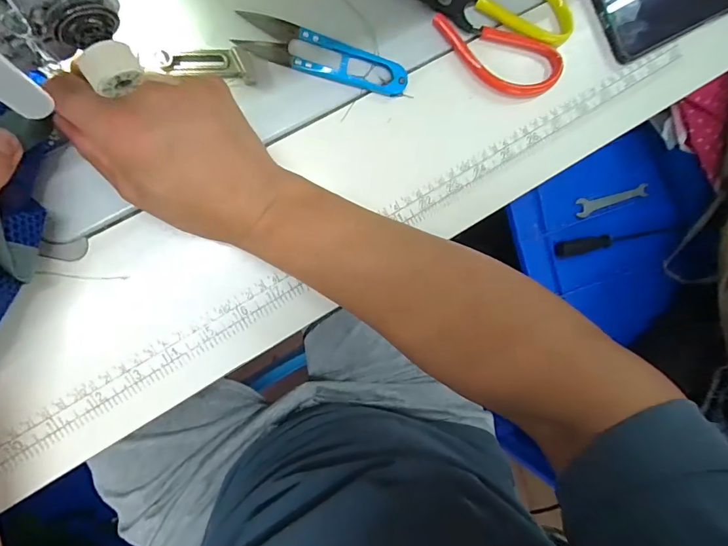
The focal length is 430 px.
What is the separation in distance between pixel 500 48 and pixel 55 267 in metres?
0.35

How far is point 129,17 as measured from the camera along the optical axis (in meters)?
0.26

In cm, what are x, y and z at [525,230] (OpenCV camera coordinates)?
(23.4, -6.2, 63.0)

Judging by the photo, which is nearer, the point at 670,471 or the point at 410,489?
the point at 670,471

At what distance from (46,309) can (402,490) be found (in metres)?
0.26

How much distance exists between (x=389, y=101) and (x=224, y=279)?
17.2cm

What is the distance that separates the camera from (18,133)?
238 millimetres

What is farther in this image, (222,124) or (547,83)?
(547,83)

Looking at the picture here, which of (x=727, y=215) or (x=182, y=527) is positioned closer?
(x=182, y=527)

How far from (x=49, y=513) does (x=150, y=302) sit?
0.72m

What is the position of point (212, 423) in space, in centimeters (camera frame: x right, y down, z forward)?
(-16.1, 15.9, 46.0)

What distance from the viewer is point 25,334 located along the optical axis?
0.27m

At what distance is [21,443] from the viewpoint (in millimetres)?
266

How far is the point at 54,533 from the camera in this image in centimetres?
74.0

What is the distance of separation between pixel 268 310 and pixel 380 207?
0.11 metres

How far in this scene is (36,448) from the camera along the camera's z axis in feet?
0.88

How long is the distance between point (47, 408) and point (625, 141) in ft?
2.52

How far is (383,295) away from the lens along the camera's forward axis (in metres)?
0.26

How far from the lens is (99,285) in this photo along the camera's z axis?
0.28 m

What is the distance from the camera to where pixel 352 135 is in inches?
12.26

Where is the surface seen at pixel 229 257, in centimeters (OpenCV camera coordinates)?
(-9.1, -1.0, 29.4)

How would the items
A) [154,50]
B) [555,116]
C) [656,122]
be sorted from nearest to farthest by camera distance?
[154,50]
[555,116]
[656,122]

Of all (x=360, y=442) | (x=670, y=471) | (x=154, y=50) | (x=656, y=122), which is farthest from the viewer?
(x=656, y=122)
